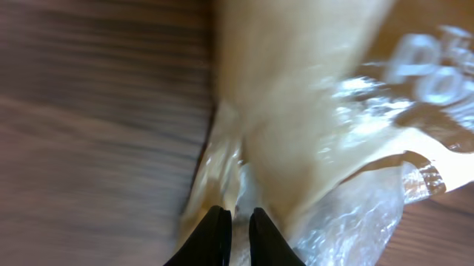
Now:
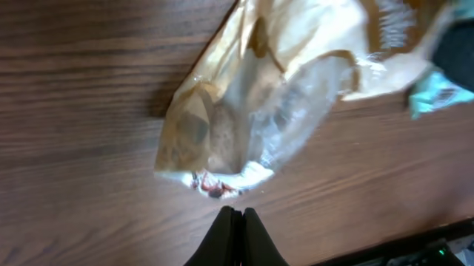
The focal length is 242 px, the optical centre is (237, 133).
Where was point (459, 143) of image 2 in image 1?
out of view
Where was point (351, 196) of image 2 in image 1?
out of view
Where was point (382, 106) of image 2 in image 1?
out of view
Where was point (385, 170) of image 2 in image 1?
out of view
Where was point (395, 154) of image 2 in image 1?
out of view
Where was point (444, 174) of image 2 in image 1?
out of view
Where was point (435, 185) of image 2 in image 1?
out of view
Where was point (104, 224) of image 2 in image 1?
out of view
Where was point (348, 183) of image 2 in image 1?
out of view
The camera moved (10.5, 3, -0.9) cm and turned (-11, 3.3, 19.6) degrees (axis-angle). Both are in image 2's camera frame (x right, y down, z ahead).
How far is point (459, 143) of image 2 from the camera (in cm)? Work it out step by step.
Match in image 1: out of view, so can't triangulate
Depth by eye ≈ 29.9 cm
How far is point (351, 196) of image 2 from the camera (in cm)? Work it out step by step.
Match in image 1: out of view, so can't triangulate
Depth by eye ≈ 30.2 cm
